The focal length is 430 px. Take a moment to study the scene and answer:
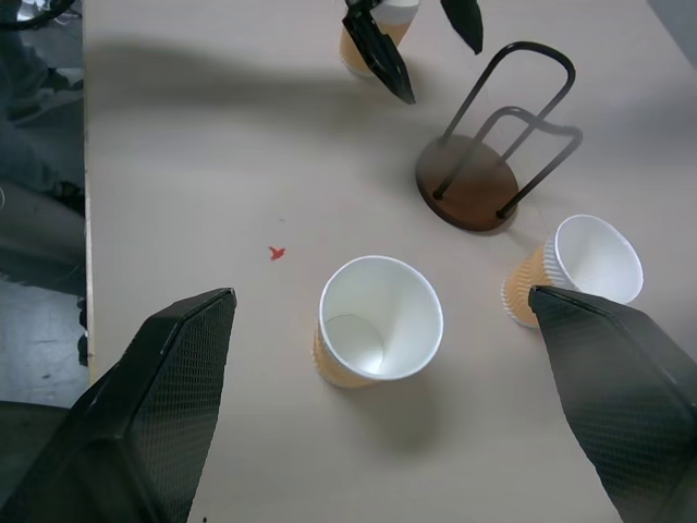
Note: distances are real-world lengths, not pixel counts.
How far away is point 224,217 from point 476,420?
0.246m

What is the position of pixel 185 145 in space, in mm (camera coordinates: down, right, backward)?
(-97, -130, -355)

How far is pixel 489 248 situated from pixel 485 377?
0.385ft

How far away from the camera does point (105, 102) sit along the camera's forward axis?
354 millimetres

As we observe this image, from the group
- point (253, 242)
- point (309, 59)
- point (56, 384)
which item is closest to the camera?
point (253, 242)

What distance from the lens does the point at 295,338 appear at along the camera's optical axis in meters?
0.312

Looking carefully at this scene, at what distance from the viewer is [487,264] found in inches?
15.11

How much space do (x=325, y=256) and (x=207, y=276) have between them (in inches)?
3.58

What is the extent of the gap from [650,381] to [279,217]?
0.303 m

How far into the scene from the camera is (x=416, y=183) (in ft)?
1.311

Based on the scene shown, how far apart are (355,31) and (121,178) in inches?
8.17

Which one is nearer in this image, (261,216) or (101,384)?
(101,384)

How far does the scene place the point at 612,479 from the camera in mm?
73

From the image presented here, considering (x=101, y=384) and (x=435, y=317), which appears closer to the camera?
(x=101, y=384)

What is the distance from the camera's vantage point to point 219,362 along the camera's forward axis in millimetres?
92

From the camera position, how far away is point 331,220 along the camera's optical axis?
359 mm

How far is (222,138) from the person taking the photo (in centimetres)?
36.6

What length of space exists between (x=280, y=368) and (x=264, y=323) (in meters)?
0.035

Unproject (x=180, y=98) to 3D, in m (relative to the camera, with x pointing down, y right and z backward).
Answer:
(-0.143, -0.142, -0.374)

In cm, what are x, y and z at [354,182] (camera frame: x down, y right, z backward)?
(-7.0, 1.0, -38.2)

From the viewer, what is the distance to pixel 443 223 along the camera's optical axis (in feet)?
1.275

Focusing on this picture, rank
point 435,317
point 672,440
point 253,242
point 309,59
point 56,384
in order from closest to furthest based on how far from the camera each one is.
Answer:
1. point 672,440
2. point 435,317
3. point 253,242
4. point 309,59
5. point 56,384

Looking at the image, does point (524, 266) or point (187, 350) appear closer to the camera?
point (187, 350)
